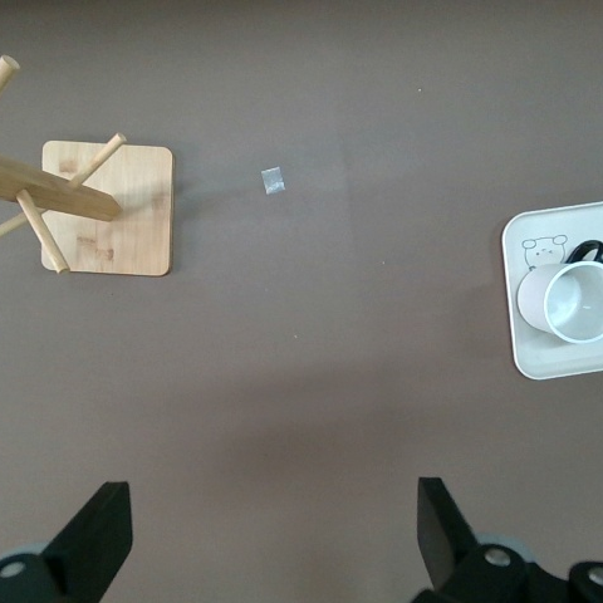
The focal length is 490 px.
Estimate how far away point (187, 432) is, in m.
0.64
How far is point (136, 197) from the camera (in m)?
0.61
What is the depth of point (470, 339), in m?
0.64
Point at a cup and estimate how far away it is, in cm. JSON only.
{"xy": [573, 300], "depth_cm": 63.6}
